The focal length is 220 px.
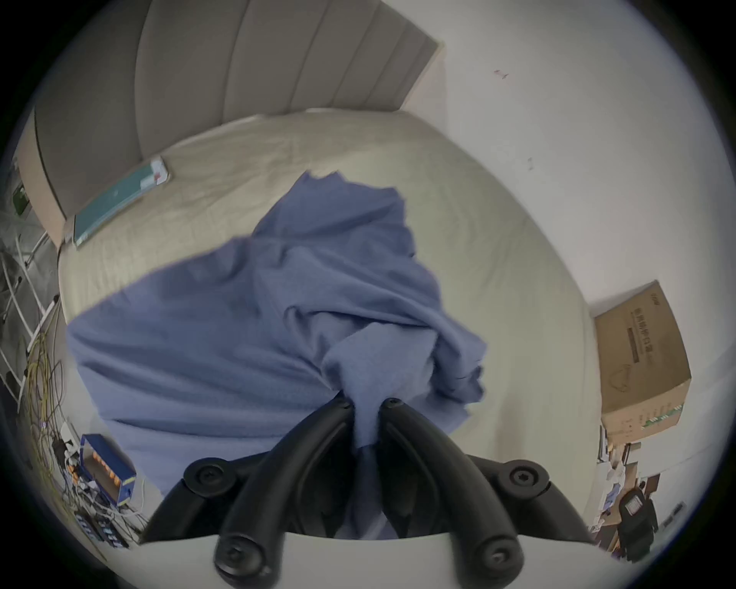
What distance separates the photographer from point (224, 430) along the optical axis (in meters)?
0.108

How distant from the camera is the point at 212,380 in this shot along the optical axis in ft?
0.388

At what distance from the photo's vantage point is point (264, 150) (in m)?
0.248

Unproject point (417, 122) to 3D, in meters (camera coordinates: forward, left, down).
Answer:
(0.654, -0.189, -0.665)

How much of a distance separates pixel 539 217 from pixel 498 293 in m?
0.757

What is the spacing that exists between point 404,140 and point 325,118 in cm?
21.3

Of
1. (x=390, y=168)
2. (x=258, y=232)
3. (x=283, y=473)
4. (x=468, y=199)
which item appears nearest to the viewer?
(x=283, y=473)

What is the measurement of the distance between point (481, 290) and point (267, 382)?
305mm

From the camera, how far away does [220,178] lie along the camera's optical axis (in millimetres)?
199

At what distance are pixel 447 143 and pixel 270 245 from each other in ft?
2.688

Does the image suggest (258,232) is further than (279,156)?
No

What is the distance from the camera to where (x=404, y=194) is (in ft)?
1.080

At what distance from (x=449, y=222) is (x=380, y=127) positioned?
0.343 metres

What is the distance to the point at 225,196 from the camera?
19.3cm

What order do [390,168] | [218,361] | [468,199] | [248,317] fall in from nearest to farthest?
[218,361]
[248,317]
[390,168]
[468,199]

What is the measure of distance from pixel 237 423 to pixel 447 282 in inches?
10.78

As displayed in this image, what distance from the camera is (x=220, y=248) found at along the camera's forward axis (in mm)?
162

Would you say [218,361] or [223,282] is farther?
[223,282]

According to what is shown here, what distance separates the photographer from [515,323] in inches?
12.45

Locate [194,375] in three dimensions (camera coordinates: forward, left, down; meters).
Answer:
(0.114, 0.122, 0.056)

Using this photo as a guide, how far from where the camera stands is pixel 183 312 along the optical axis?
125mm

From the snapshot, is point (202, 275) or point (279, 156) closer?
point (202, 275)

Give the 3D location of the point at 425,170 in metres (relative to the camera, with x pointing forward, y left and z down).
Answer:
(0.419, -0.125, -0.275)
